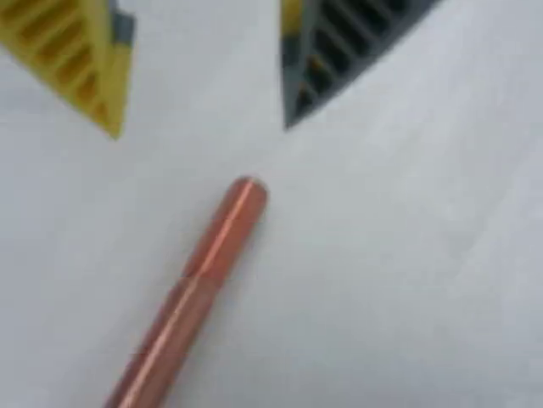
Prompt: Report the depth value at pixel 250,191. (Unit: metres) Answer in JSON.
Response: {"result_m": 0.180}

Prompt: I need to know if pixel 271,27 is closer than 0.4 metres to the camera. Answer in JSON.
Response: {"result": true}

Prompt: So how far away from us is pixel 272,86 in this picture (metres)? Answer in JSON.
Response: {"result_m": 0.181}

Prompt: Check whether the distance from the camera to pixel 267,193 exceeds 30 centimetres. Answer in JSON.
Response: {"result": false}

